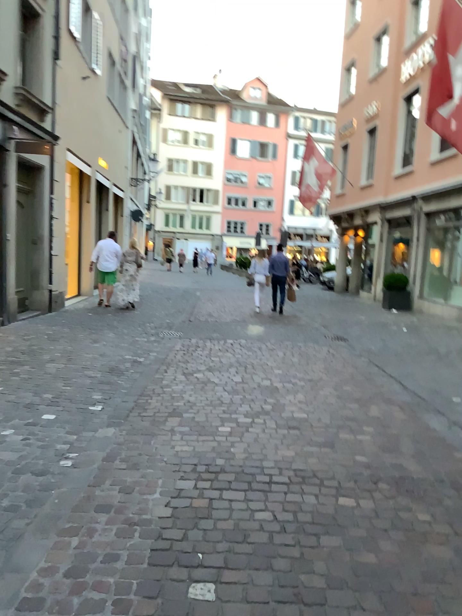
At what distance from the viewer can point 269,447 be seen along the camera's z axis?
3.61 meters

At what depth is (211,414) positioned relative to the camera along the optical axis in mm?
4344

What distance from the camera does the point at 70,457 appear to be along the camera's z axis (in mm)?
3334

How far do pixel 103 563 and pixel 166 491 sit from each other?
28.2 inches

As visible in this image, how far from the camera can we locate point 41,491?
9.43 ft

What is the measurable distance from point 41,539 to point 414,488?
2129mm

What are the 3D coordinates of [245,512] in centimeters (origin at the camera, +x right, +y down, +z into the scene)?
(8, 111, 267)

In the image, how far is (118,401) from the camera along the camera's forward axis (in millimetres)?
4543

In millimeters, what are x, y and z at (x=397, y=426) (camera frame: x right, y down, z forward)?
(1409, 1052, 4297)

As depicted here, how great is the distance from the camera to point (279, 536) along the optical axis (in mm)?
2447

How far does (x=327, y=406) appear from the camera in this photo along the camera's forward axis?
4742mm

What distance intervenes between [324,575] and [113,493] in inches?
49.7

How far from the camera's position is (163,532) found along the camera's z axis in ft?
8.05

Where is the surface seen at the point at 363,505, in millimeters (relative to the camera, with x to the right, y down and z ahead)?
(738, 1130, 2820)

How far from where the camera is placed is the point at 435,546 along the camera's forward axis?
8.08 ft
